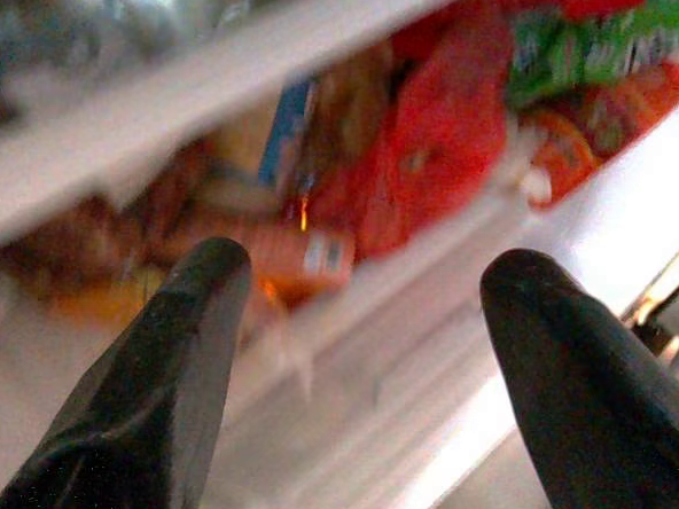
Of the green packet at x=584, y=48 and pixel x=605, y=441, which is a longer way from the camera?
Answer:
It would be the green packet at x=584, y=48.
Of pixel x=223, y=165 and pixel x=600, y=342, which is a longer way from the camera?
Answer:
It would be pixel x=223, y=165.
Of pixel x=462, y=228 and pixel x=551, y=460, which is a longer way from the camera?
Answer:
It would be pixel x=462, y=228.
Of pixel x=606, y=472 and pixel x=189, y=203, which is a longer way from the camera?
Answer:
It would be pixel x=189, y=203.
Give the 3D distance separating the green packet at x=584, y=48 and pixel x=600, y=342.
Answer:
36.4 cm
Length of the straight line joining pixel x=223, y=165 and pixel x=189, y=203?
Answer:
That's roughly 3.6 cm.
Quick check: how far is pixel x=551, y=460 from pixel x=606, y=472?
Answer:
Approximately 1.4 cm.
